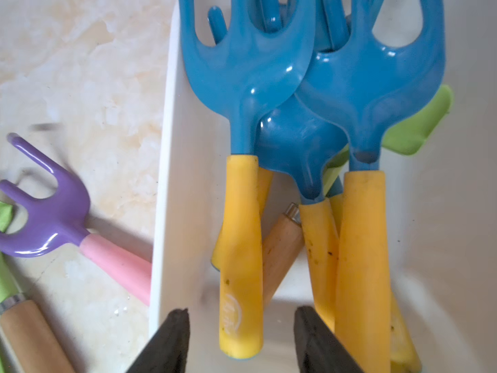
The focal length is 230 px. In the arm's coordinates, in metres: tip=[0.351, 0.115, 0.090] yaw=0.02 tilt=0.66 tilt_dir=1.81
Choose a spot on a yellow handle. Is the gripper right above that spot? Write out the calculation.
Yellow handle: pixel (240, 286)
Going straight down, the gripper lands at: (247, 309)
Offset right in the image ~ -0.004 m
Offset up in the image ~ 0.011 m
Image right, in the arm's axes = (cos(yaw), sin(yaw)) = (cos(0.02), sin(0.02)) = (1.000, 0.020)
Image up, in the arm's axes = (-sin(yaw), cos(yaw)) = (-0.020, 1.000)
Move = offset right * image right + offset up * image up = -0.004 * (1.000, 0.020) + 0.011 * (-0.020, 1.000) = (-0.004, 0.011) m
Target = tip + move = (0.351, 0.115) + (-0.004, 0.011) = (0.347, 0.126) m
Length of the move = sqrt((-0.004)**2 + 0.011**2) = 0.012 m
Lined up (within 0.02 m)? 0.012 < 0.02, so yes
